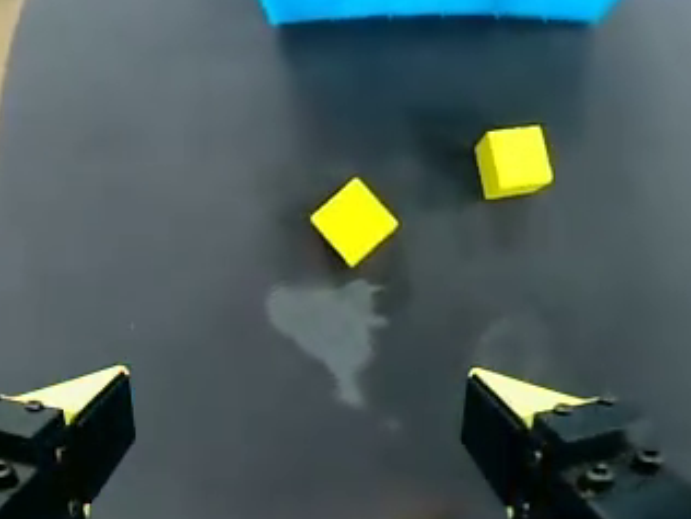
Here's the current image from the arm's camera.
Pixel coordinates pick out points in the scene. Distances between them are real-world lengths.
<question>How far are the spot at (180, 277) and the spot at (165, 47) from each other? Reply in plain English.</question>
<answer>My estimate is 5.9 in.</answer>
<question>How far does the spot at (541, 259) lie from the point of view of this shot? Reply in plain English.</question>
<answer>9.6 in.</answer>
<question>Please report the distance between the lens and the spot at (392, 93). Reply in plain English.</question>
<answer>The camera is 9.9 in from the spot at (392, 93).</answer>
<question>the depth at the spot at (165, 47)? Reply in plain English.</question>
<answer>Its depth is about 10.2 in.</answer>
<question>Judge whether the spot at (84, 414) lies more than 5 in away from the camera. (yes/no)</question>
<answer>No</answer>
<question>Give the depth of the spot at (180, 277) relative to the camera. Reply in plain English.</question>
<answer>It's about 9.8 in away.</answer>
<question>The spot at (143, 393) is less than 4 in from camera, true? (yes/no)</question>
<answer>No</answer>
<question>How far away from the viewer does the spot at (38, 366) sit? Reply in plain English.</question>
<answer>Its depth is about 9.7 in.</answer>
